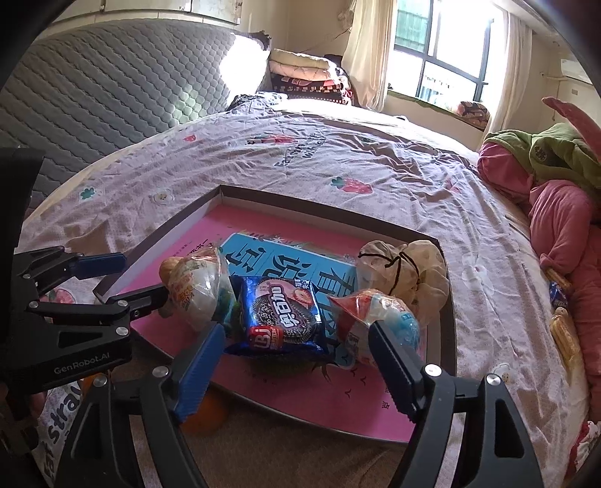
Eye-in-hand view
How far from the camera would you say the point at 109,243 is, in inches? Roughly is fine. ~9 in
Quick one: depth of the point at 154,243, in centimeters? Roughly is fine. ~22 cm
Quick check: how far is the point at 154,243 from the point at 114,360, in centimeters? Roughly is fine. ~17 cm
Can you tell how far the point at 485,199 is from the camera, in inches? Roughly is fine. ~16 in
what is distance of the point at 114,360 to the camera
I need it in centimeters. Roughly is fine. ~8 cm
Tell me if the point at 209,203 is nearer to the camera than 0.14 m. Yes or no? No
